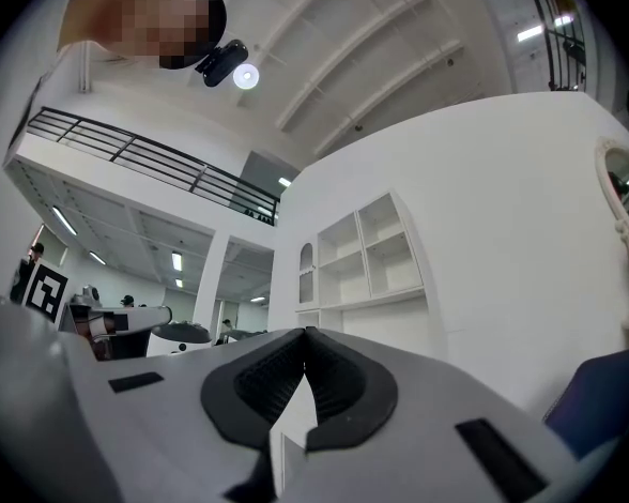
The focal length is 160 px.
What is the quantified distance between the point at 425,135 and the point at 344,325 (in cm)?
168.5

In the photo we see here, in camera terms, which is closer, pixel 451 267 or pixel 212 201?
pixel 451 267

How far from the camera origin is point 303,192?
237.3 cm

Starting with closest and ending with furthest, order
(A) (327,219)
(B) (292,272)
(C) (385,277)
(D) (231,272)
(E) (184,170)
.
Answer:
(C) (385,277), (A) (327,219), (B) (292,272), (E) (184,170), (D) (231,272)

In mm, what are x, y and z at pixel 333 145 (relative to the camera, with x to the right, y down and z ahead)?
(604, -3278, 4442)

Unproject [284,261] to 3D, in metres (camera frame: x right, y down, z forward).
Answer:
(-0.414, 0.140, 2.170)

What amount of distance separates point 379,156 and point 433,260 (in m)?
1.109

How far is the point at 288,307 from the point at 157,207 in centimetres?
215.4

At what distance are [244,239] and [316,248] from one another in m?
1.434

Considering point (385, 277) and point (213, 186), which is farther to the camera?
point (213, 186)

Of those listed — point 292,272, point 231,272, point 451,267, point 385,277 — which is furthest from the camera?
point 231,272

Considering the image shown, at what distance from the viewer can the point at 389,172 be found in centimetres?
123.8

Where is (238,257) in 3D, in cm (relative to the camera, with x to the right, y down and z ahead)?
(-163.3, 12.9, 324.5)

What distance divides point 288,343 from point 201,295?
2.115 metres

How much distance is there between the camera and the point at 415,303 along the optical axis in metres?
0.844

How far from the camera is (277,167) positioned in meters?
3.935

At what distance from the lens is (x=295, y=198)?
2.526m

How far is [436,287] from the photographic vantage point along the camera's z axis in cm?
77.7

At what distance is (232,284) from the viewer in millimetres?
4815

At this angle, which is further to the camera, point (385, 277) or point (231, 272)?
point (231, 272)

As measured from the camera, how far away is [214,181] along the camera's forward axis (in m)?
2.439

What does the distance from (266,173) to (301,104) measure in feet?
7.142

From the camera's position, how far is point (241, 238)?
224.2cm
